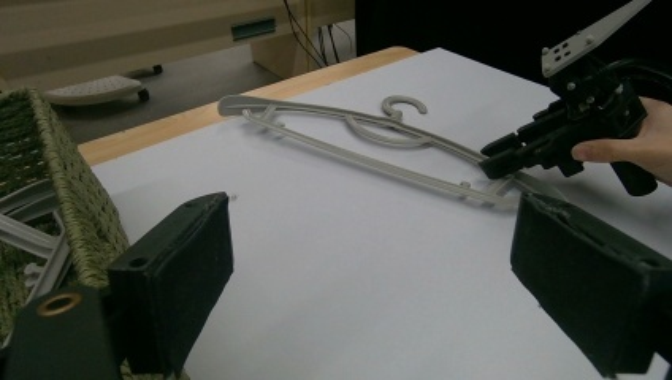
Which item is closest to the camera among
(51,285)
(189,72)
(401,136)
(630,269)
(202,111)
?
(630,269)

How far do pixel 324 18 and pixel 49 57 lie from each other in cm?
111.3

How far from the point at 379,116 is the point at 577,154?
244 mm

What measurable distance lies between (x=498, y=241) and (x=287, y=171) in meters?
0.224

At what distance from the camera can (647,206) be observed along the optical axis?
346 mm

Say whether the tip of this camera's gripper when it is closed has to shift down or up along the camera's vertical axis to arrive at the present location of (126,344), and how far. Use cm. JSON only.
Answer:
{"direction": "down", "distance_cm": 2.2}

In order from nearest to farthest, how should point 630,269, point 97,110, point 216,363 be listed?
point 630,269 < point 216,363 < point 97,110

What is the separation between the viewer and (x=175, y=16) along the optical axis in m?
1.270

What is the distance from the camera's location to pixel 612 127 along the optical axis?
284 millimetres

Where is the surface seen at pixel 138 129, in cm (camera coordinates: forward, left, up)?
(47.5, 27.5, 8.5)

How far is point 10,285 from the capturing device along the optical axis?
263 mm

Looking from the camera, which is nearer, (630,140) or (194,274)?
(194,274)

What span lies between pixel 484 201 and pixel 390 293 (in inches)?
5.94

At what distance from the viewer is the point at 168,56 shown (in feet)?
4.356

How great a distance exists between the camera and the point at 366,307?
26.1cm

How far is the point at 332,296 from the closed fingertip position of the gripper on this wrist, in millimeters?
172

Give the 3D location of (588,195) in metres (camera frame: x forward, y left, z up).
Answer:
(0.357, -0.264, -0.006)

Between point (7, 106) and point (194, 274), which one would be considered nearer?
point (194, 274)

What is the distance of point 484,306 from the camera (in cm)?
26.2

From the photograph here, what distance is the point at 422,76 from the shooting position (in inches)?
22.68

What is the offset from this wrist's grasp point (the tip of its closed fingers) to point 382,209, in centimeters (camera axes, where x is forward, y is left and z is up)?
(22.6, -3.6, -1.2)

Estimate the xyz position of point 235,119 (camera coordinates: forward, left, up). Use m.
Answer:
(0.463, 0.136, 0.095)

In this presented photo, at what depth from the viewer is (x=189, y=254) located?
7.4cm

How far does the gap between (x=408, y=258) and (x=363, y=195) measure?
0.087 metres

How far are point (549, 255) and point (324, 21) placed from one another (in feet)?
5.951

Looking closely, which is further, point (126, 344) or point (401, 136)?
point (401, 136)

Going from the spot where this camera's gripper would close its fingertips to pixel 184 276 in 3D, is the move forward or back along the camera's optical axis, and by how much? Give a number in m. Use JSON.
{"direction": "back", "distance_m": 0.042}
